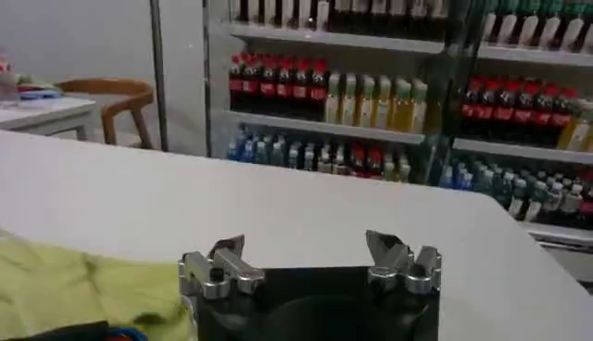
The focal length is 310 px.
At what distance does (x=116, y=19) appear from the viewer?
6.175ft

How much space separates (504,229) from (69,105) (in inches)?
49.45

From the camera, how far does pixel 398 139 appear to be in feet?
4.213

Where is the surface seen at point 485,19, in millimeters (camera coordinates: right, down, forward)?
(620, -524, 1018)

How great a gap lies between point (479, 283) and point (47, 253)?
51.1 cm

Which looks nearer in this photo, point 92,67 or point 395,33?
point 395,33

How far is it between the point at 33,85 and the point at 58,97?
0.081 m

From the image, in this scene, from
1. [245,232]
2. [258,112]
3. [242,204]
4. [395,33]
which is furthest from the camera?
[258,112]

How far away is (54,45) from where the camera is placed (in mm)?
2022

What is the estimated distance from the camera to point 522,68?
1387 mm

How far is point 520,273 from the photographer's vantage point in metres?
0.391

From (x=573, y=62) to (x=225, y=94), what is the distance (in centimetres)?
136.9

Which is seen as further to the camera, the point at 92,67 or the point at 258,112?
the point at 92,67

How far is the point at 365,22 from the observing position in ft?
3.955

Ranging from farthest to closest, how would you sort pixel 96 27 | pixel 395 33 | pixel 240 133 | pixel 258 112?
pixel 96 27 > pixel 240 133 > pixel 258 112 > pixel 395 33

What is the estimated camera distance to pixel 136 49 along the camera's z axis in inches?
75.89

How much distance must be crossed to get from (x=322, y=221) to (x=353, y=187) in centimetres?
14.6

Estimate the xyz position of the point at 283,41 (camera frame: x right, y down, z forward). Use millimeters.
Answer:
(-80, -672, 1524)

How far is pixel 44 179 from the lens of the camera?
1.705 ft

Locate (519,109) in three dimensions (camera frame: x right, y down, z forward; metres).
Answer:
(0.867, -0.263, 1.200)

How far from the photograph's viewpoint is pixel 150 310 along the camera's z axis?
279 mm

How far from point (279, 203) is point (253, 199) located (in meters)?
0.044

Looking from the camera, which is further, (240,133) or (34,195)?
(240,133)
